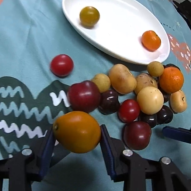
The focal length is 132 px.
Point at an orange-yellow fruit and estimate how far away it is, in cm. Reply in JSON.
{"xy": [77, 132], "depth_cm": 9.8}
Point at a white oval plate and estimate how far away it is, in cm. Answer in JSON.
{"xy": [122, 28], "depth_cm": 24.9}
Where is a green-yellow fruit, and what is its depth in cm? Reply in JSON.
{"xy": [89, 16], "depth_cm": 20.0}
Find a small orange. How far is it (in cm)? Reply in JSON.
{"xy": [151, 40], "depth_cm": 21.9}
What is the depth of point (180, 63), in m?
0.270
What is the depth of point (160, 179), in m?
0.053
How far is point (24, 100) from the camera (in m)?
0.159
